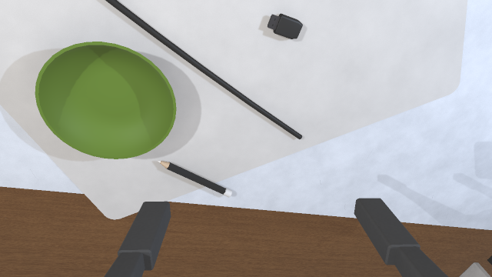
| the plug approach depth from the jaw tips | 246 millimeters |
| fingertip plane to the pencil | 277 millimeters |
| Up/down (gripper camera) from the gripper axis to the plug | up |
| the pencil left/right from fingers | left: 66 millimeters |
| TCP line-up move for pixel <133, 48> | left: 118 millimeters, up: 43 millimeters |
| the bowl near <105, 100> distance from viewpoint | 347 millimeters |
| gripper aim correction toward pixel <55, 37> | left: 189 millimeters, up: 55 millimeters |
